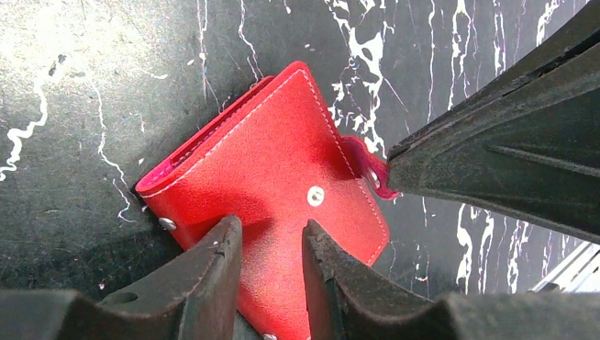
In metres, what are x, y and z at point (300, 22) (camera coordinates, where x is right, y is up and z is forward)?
(0.000, 0.065, 0.176)

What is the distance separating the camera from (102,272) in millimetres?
129

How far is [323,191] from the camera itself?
0.562 ft

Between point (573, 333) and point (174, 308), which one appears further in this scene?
point (174, 308)

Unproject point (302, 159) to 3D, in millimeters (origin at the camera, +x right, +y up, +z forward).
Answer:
(1, 4, 161)

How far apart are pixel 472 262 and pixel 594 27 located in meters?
0.246

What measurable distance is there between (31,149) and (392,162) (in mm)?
117

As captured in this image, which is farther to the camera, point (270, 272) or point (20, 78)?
point (270, 272)

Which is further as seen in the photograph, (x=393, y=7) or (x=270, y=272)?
(x=393, y=7)

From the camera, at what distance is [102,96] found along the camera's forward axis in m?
0.123

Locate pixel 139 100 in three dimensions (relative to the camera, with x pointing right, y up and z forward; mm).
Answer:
(-54, 24, 132)

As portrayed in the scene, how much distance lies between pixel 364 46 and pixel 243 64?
0.253 feet

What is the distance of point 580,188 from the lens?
136 millimetres

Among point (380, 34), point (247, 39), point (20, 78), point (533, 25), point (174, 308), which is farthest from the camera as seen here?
point (533, 25)

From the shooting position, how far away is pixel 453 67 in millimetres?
272

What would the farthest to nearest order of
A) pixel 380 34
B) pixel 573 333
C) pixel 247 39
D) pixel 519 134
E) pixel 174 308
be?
pixel 380 34, pixel 247 39, pixel 519 134, pixel 174 308, pixel 573 333

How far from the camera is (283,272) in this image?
0.542 ft

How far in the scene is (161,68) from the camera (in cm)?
13.5

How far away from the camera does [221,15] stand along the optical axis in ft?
0.490

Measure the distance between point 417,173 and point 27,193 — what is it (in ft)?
0.415

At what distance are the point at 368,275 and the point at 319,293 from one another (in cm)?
1.2

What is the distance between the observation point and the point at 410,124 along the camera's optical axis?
9.60 inches
